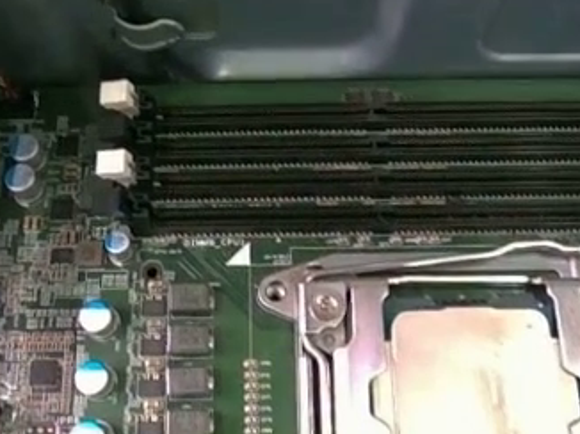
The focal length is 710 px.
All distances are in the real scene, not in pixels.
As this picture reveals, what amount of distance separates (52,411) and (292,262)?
71 mm

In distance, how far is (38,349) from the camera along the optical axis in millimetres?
174

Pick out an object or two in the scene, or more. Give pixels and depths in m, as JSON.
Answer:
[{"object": "seated cpu", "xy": [474, 390], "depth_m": 0.168}, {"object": "cpu cover", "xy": [330, 372], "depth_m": 0.171}]

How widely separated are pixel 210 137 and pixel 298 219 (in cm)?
3.3

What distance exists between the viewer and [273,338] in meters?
0.177

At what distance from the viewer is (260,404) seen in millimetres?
172

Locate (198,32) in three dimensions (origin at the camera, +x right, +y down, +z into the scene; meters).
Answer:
(-0.025, -0.049, 0.189)

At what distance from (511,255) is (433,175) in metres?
0.029

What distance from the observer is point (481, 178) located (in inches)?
7.61

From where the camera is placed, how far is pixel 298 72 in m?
0.206

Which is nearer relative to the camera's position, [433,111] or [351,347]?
[351,347]

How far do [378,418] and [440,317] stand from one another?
29 mm

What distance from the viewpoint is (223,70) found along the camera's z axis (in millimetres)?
203

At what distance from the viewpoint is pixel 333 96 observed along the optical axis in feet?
0.660

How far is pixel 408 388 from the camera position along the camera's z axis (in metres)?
0.168

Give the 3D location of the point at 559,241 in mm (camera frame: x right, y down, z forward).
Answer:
(70, 6, 189)

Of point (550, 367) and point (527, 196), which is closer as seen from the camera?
point (550, 367)
